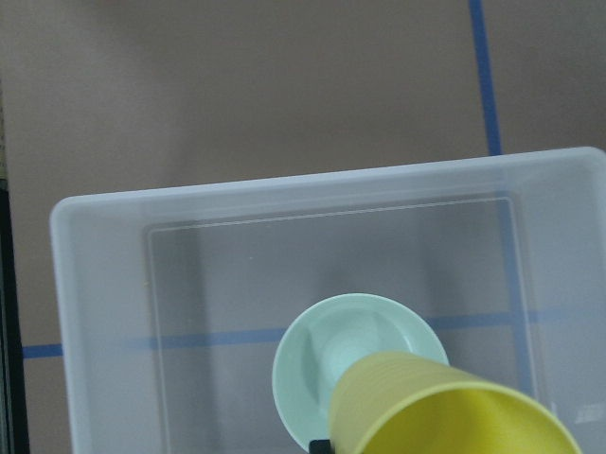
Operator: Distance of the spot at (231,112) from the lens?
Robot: 14.2in
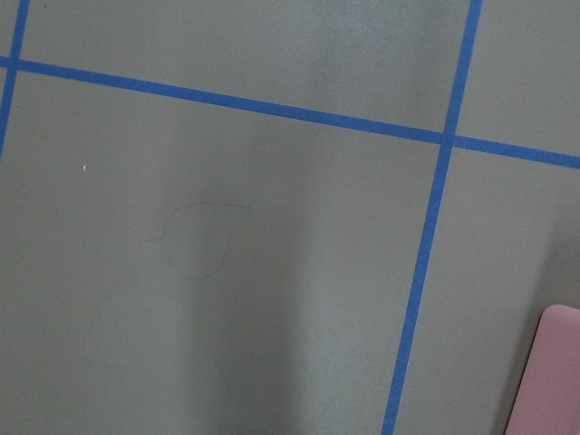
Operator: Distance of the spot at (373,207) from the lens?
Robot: 14.2in
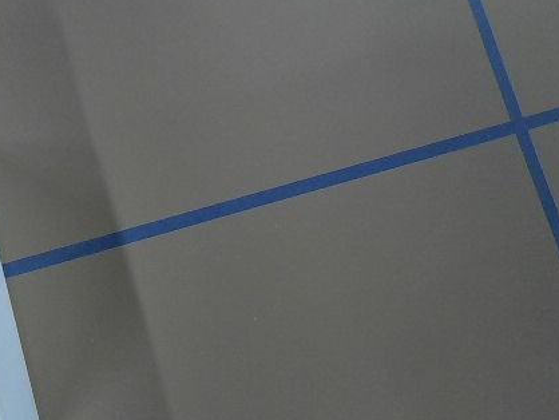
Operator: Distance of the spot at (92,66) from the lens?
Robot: 17.3in
